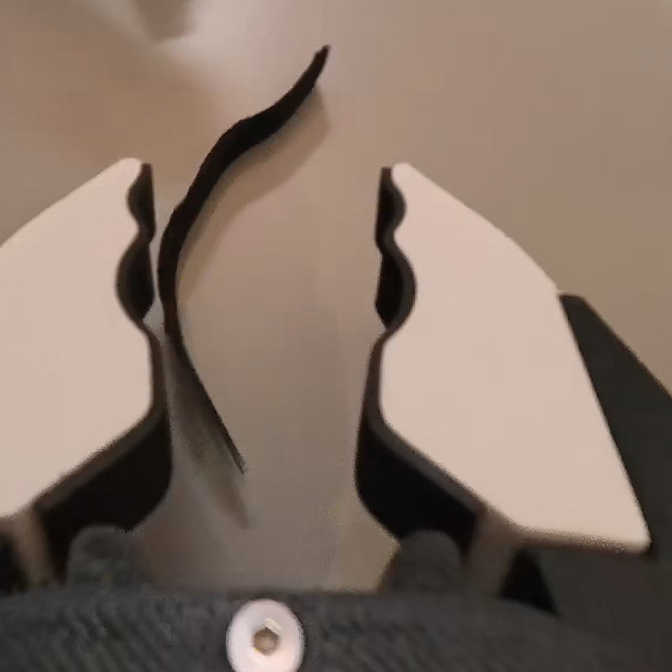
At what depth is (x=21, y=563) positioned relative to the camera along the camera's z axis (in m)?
0.067

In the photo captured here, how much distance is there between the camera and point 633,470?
77 millimetres

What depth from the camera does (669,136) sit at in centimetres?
23.7

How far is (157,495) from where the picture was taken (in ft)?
0.269

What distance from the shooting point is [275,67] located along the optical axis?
0.218 m

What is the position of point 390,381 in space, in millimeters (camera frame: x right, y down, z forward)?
(6, 4, 83)

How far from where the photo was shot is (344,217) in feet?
0.685

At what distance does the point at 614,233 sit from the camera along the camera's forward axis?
224 millimetres

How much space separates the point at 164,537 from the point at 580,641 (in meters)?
0.139

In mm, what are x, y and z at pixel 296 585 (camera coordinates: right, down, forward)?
(-12, 61, 183)

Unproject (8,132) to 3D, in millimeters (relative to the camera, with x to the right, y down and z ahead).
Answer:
(-112, -70, 195)

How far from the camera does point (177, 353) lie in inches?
7.41

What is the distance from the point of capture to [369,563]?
187mm
